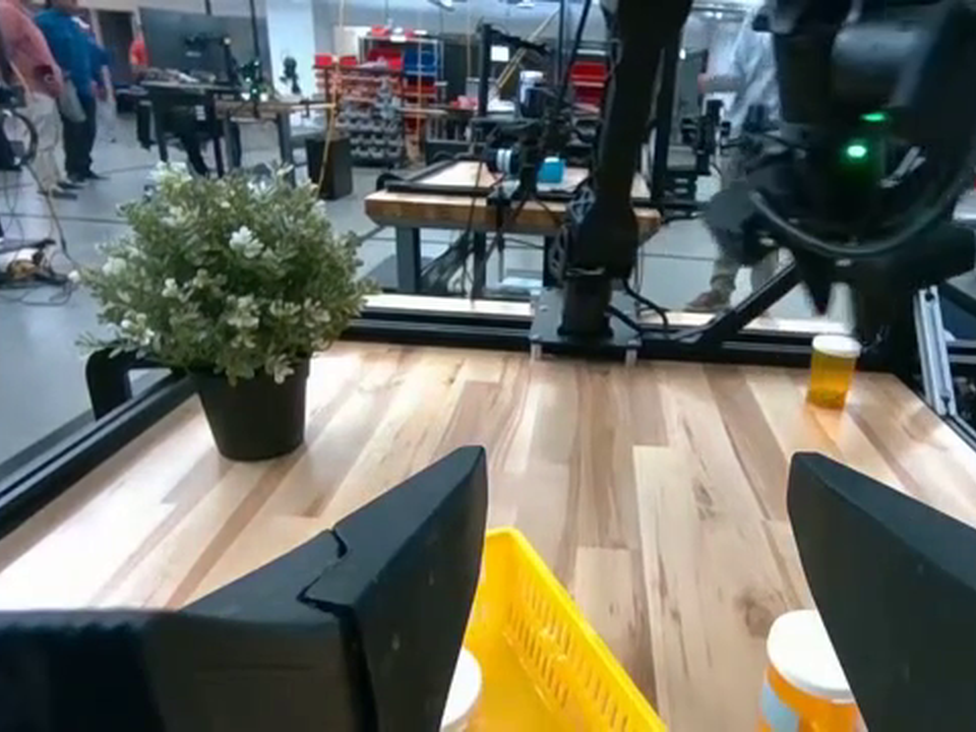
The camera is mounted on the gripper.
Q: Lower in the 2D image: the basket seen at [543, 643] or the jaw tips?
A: the basket seen at [543, 643]
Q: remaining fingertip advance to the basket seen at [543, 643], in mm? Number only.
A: 158
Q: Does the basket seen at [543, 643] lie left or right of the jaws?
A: left
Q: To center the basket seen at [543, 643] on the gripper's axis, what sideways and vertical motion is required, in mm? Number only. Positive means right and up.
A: -32, -178
